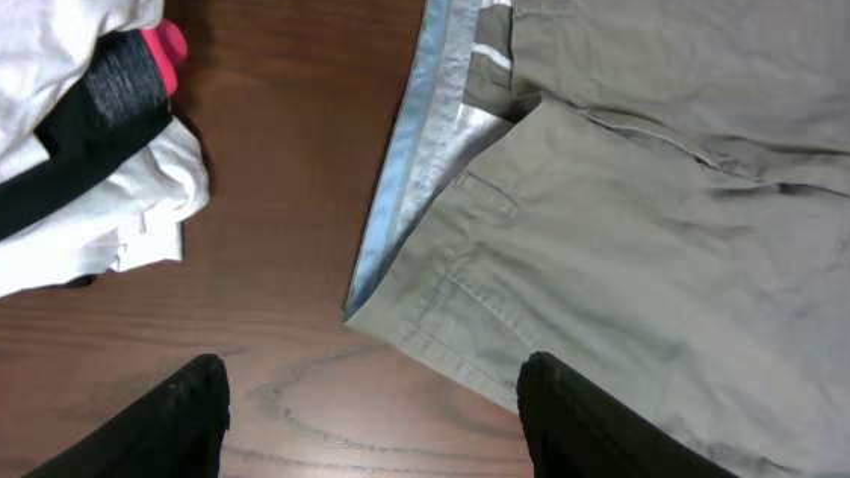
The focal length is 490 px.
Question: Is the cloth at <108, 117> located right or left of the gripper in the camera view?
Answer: left

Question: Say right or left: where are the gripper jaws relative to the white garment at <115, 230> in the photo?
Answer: right

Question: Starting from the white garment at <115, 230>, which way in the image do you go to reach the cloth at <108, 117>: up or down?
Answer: up

